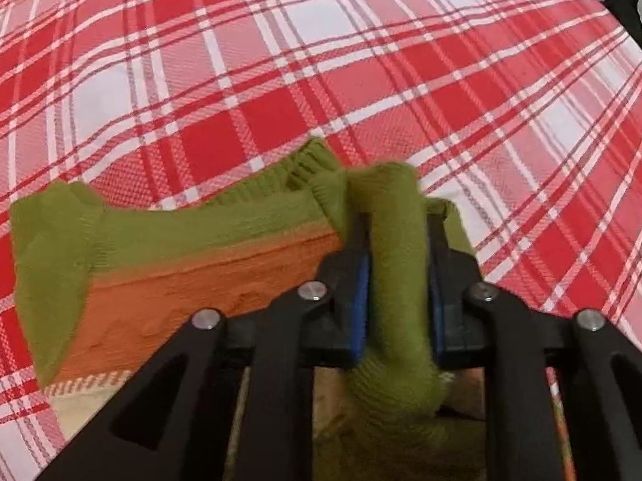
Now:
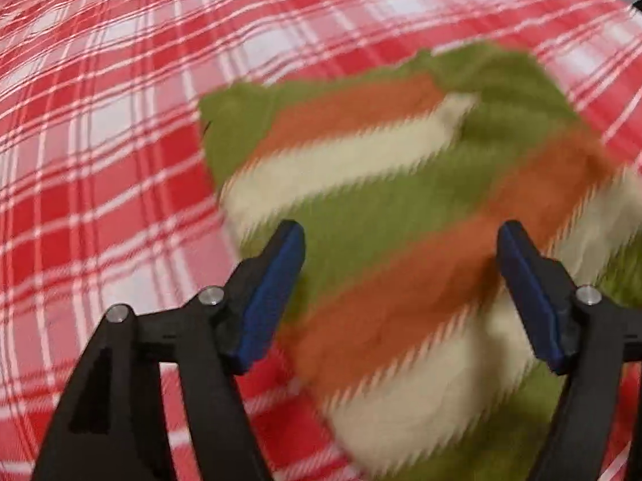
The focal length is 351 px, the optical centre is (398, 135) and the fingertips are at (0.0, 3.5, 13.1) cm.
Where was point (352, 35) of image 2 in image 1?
[222, 82]
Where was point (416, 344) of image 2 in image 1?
out of view
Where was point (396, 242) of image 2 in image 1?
out of view
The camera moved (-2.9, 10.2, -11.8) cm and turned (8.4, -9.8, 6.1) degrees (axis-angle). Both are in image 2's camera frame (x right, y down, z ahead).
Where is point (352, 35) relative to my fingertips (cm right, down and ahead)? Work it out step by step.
Same point in image 1: (222, 82)
Lens distortion: significant, but it mostly cancels in the depth
Without the rotation = (222, 82) rotated by (-8.4, 9.8, -6.1) degrees = (291, 150)
Disparity in y = 150 − 35 = 115 px
Pixels from centre = 150 − 135 = 15 px
Depth = (focal length × move down − pixels from centre × move ahead) ÷ disparity = (351 × 10.2 − 15 × (-11.8)) ÷ 115 = (3580.2 − (-177)) ÷ 115 = 3757.2 ÷ 115 = 32.7 cm
Right of the camera ≈ -4.5 cm
Down from the camera ≈ -9.7 cm
From the fingertips = (right, down, depth) − fingertips = (-4.5, -9.7, 32.7) − (0.0, 3.5, 13.1) = (-4.5, -13.2, 19.6) cm
Between the fingers? no
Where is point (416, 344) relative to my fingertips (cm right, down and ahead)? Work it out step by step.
Same point in image 1: out of view, so can't triangulate
Depth ≈ 11.7 cm
Right of the camera ≈ 0.7 cm
Down from the camera ≈ 8.0 cm
From the fingertips = (right, down, depth) − fingertips = (0.7, 8.0, 11.7) − (0.0, 3.5, 13.1) = (0.7, 4.5, -1.4) cm
Between the fingers? no
